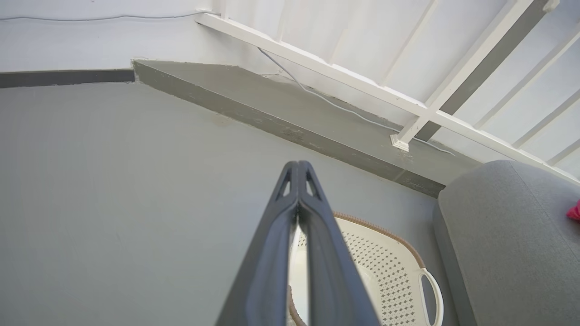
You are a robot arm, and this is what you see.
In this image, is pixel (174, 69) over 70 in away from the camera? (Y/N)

N

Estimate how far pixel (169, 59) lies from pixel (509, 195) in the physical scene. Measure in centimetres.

108.5

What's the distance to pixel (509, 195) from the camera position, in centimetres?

49.0

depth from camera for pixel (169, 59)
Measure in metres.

0.783

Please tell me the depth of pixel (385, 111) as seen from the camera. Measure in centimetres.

104.5

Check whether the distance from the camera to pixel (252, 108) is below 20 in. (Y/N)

N

